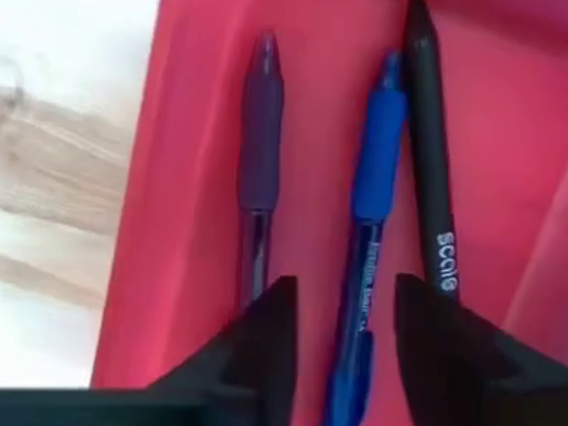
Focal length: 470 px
Operator: Need the farther of the spot at x=519, y=234 and the spot at x=416, y=316 from the camera.
A: the spot at x=519, y=234
B: the spot at x=416, y=316
Robot: A
Operator: Does the spot at x=503, y=169 fall at a range of less than 8 cm from the camera?
A: No
B: Yes
Robot: A
Operator: Quick one: depth of the spot at x=282, y=241?
A: 14.9 cm
B: 9.8 cm
Robot: A
Operator: So how far away from us is the spot at x=243, y=288 in this picture?
A: 14.6 cm
B: 26.0 cm
Robot: A
Operator: What's the camera depth reading for the spot at x=386, y=62?
A: 20.0 cm
B: 13.4 cm
Robot: B
Operator: the depth at the spot at x=547, y=3?
A: 13.5 cm
B: 27.7 cm
C: 3.2 cm
D: 6.6 cm
Robot: A
